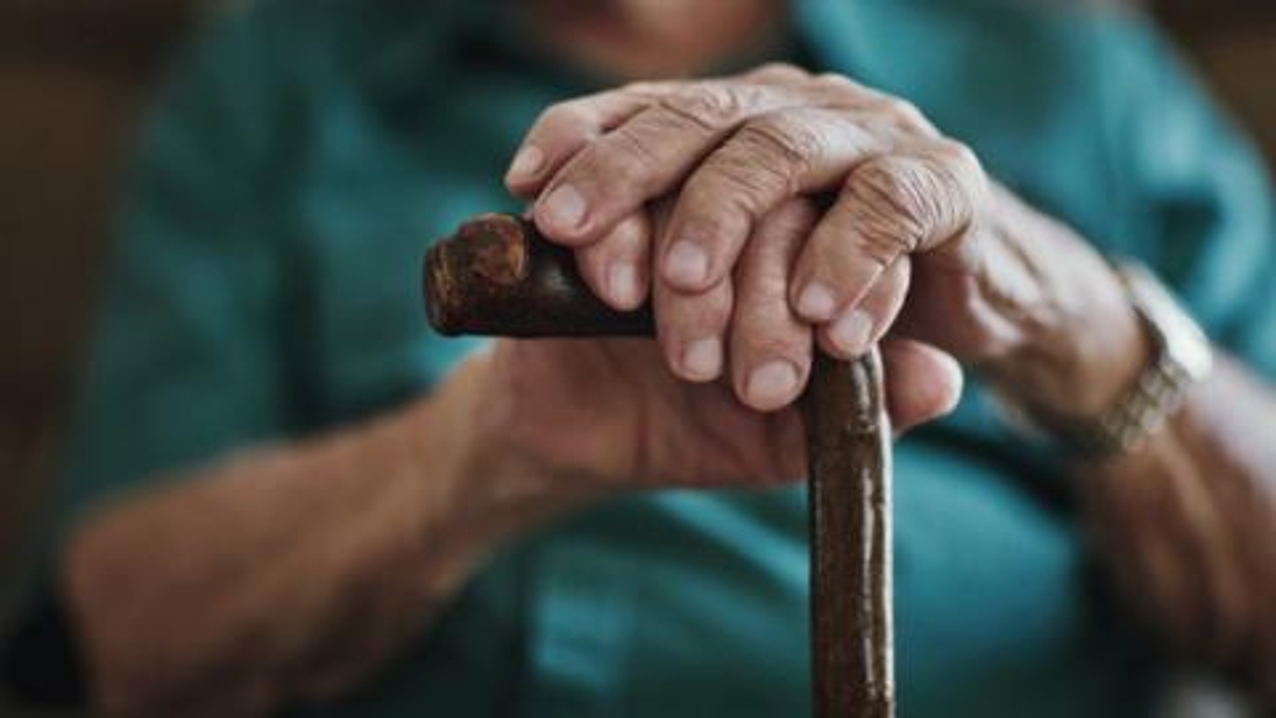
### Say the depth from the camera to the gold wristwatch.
Around 84.4 centimetres.

